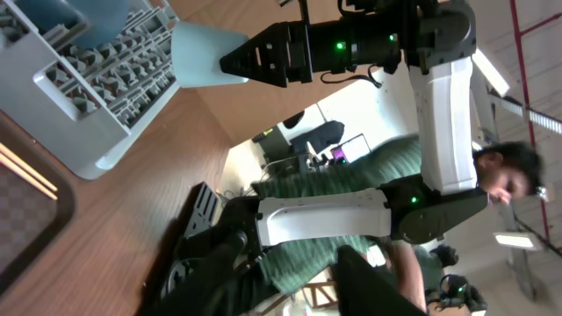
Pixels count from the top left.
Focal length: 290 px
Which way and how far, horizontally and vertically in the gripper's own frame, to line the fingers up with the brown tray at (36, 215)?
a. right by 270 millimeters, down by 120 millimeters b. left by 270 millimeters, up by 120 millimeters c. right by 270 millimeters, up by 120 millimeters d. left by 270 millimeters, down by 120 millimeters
d. left by 270 millimeters, down by 120 millimeters
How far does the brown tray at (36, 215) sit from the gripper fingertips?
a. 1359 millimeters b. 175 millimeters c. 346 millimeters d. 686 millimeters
c. 346 millimeters
